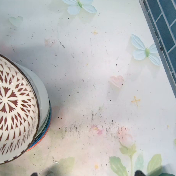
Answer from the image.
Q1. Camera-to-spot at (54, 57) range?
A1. About 33.3 cm.

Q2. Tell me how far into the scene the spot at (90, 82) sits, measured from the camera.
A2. Looks like 32.5 cm.

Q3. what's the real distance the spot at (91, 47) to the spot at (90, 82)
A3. About 9.8 cm.

